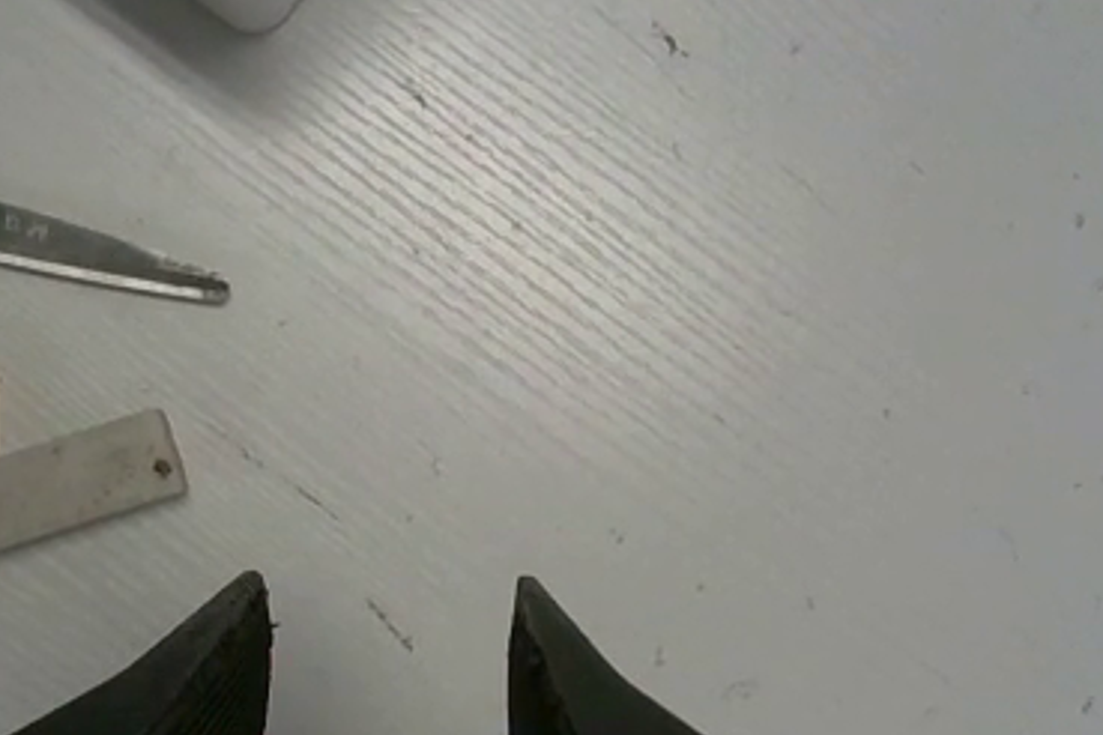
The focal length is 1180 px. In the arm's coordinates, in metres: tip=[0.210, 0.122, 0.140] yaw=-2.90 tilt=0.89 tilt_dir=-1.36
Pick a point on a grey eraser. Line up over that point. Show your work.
Grey eraser: pixel (115, 470)
Where the gripper would land: (389, 543)
Error right in the picture ~ -0.063 m
Error up in the picture ~ 0.017 m
Picture right, in the arm's axes = (cos(yaw), sin(yaw)) = (cos(-2.90), sin(-2.90)) = (-0.971, -0.239)
Picture up, in the arm's axes = (-sin(yaw), cos(yaw)) = (0.239, -0.971)
Move = error right * picture right + error up * picture up = -0.063 * (-0.971, -0.239) + 0.017 * (0.239, -0.971) = (0.065, -0.001) m
Goal = tip + move = (0.210, 0.122) + (0.065, -0.001) = (0.275, 0.121) m
Distance to move = sqrt(0.065**2 + (-0.001)**2) = 0.065 m
Lined up before the move (within 0.02 m)? 0.065 >= 0.02, so no
